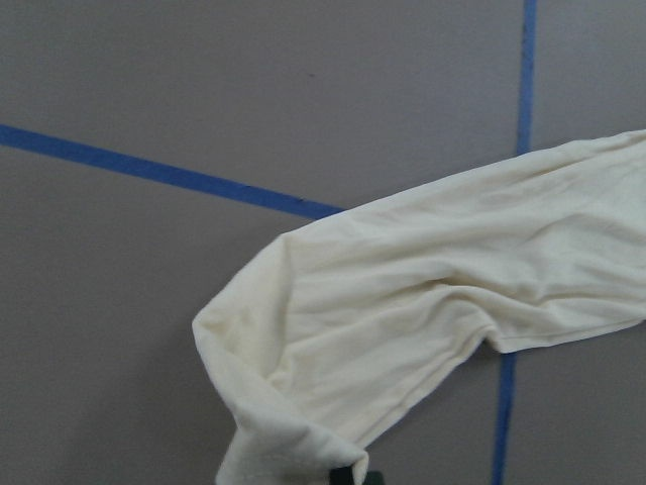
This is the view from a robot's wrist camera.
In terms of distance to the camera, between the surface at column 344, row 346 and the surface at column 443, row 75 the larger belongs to the surface at column 443, row 75.
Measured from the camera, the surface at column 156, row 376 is 21.1 centimeters away.
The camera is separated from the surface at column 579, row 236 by 29.4 centimeters.
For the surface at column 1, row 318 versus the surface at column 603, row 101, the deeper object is the surface at column 603, row 101.
